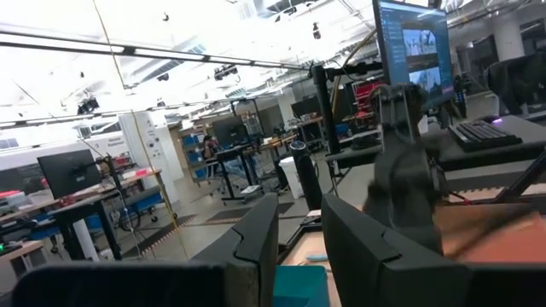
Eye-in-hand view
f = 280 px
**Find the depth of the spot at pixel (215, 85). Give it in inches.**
about 235.9 in

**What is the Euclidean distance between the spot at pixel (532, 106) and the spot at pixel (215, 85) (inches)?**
about 203.4 in

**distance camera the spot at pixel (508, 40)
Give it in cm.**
about 432.7 cm

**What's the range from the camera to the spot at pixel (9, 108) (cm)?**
about 434.5 cm

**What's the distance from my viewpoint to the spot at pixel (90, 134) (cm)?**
about 513.3 cm

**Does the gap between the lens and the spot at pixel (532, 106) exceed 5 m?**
nope

